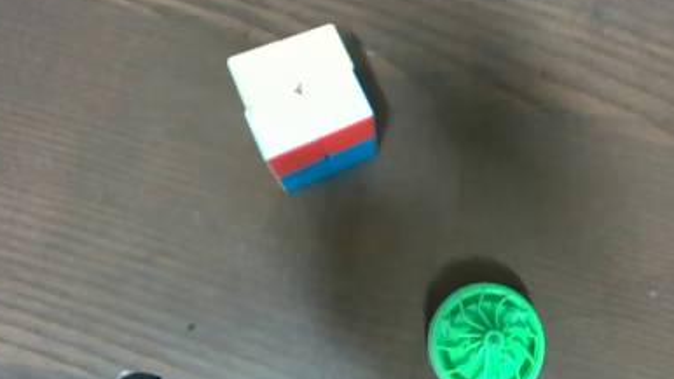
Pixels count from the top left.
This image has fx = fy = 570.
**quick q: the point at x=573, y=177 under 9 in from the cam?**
No.

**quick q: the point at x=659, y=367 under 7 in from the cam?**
No.

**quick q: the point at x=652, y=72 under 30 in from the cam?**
Yes.

